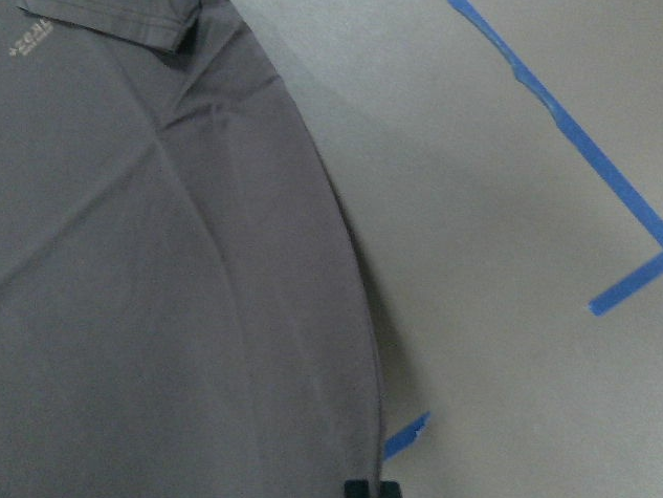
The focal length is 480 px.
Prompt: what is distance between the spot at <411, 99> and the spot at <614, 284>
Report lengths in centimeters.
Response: 17.2 centimeters.

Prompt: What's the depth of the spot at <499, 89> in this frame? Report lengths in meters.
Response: 0.314 meters.

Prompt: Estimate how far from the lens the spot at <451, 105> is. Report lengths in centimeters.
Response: 32.0 centimeters.

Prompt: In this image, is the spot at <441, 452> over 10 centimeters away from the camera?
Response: Yep.

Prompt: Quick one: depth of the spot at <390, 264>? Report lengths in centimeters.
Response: 32.1 centimeters.

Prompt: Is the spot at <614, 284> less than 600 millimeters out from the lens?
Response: Yep.

